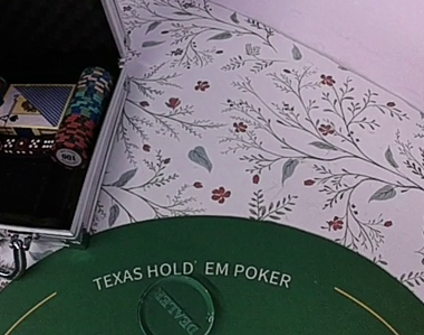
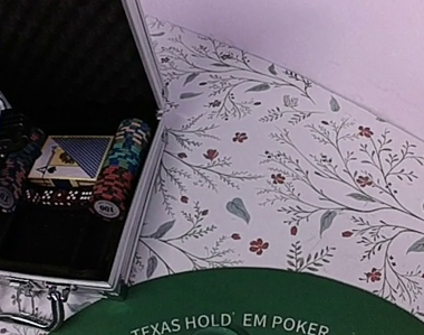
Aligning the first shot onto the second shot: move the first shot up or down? down
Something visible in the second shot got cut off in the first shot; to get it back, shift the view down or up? up
